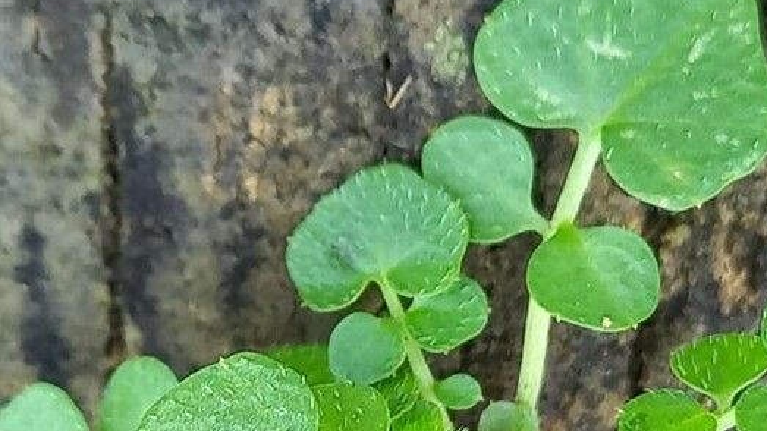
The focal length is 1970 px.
To fit around the plant stalk at (534, 311), the fingers should spread 1 mm.
The picture puts the plant stalk at (534, 311) at a depth of 84 mm.
The camera sees the small green leaflet at (638, 69) at a depth of 81 mm.
